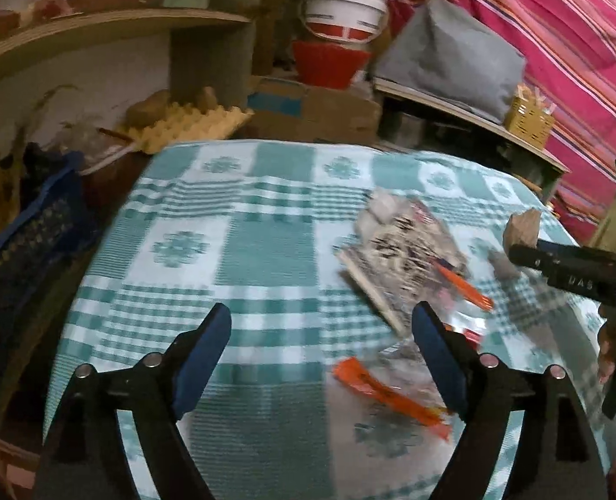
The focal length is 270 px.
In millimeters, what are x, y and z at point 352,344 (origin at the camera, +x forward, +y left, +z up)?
(172, -30, -64)

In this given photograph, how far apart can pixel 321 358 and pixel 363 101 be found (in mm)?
615

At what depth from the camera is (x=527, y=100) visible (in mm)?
564

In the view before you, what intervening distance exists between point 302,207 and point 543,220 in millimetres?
440

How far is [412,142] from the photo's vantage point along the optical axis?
0.820m

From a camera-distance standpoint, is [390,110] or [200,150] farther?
[390,110]

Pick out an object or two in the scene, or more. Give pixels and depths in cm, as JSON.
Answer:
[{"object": "printed wrapper", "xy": [406, 254], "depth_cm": 18.9}, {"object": "orange wrapper", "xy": [389, 390], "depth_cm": 14.9}]

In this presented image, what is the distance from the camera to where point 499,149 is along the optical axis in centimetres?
82.3

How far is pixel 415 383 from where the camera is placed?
15.3 cm

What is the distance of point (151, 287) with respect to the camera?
0.593 feet

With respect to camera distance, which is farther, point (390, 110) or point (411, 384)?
point (390, 110)

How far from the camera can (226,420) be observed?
0.412ft

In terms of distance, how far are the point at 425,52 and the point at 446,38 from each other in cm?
10.5

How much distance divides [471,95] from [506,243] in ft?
2.430

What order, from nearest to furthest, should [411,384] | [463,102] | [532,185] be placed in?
1. [411,384]
2. [532,185]
3. [463,102]

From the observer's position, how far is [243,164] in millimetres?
320

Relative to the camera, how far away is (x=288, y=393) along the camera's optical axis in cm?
14.3

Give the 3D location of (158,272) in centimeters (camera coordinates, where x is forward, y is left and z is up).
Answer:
(19.1, 12.0, -1.9)
